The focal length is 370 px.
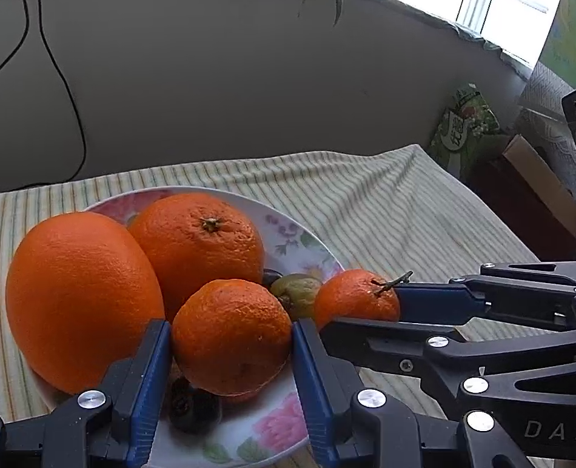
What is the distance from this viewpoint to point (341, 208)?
32.3 cm

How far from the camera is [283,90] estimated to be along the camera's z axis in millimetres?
558

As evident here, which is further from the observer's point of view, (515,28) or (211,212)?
(515,28)

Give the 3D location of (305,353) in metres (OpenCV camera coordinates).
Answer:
(0.005, 0.033, 0.100)

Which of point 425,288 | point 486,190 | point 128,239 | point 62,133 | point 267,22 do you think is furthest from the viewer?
point 486,190

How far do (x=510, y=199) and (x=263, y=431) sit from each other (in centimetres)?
78.2

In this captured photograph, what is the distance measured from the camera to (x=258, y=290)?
0.117m

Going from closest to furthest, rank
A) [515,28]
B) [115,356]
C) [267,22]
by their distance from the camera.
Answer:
[115,356] → [267,22] → [515,28]

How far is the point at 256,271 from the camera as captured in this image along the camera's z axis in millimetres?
182

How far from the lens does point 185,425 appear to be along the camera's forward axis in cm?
13.5

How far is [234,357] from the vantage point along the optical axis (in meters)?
0.104

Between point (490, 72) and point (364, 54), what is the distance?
1.509 ft

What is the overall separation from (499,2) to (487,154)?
1.534 meters

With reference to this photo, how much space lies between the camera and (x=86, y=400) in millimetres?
69

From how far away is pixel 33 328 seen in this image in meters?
0.103

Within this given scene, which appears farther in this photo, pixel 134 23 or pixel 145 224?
pixel 134 23

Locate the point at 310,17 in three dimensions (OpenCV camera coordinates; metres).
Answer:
(0.043, -0.323, 0.493)

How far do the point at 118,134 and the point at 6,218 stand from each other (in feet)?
0.937

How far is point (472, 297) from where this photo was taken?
15.2cm

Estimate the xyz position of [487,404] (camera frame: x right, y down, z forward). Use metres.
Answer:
(0.052, 0.042, 0.077)

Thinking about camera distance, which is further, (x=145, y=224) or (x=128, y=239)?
(x=145, y=224)

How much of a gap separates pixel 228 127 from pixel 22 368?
1.554 feet

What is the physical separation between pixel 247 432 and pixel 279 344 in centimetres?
6.2
